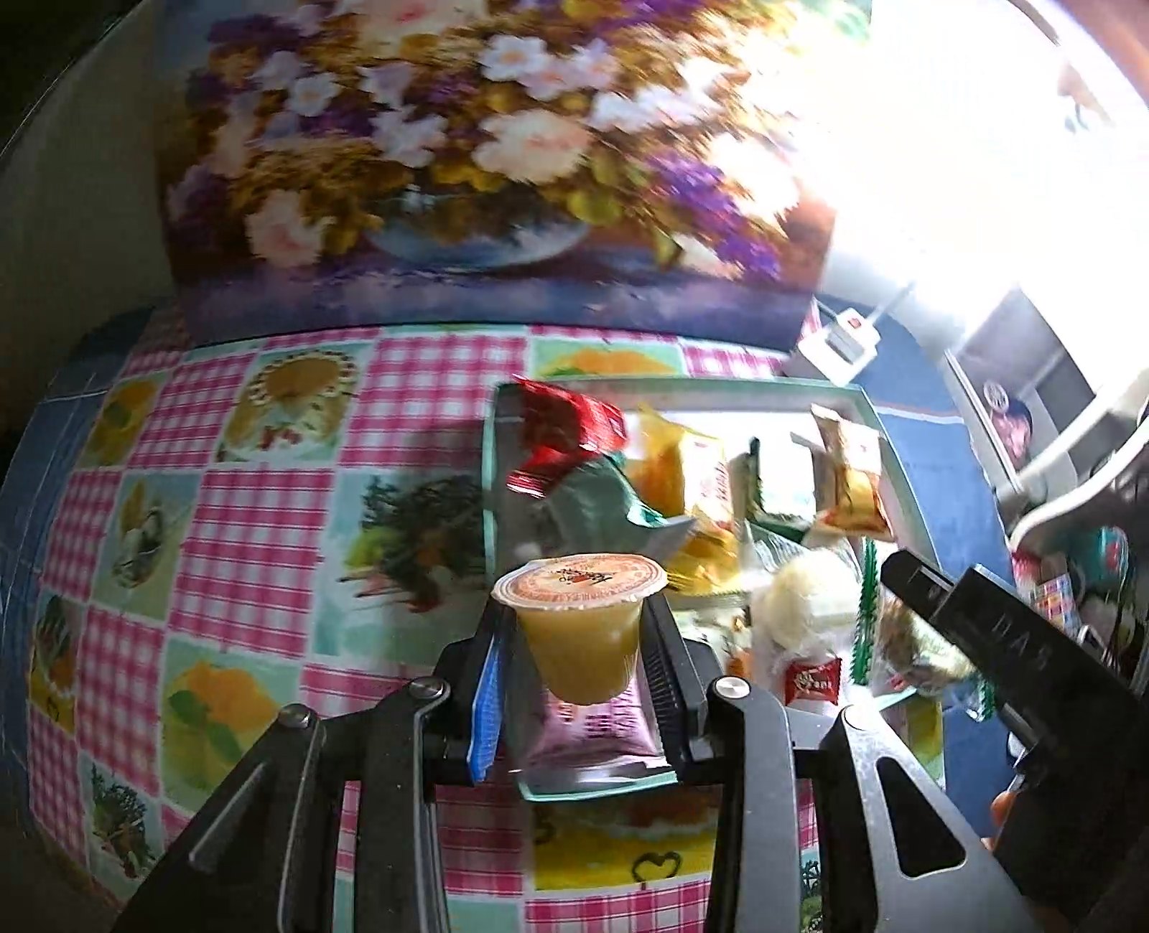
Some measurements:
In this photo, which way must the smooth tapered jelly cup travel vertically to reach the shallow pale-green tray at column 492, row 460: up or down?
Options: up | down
up
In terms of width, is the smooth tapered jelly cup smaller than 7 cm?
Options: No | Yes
Yes
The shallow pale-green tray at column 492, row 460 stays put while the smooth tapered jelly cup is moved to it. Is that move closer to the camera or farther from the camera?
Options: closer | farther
farther
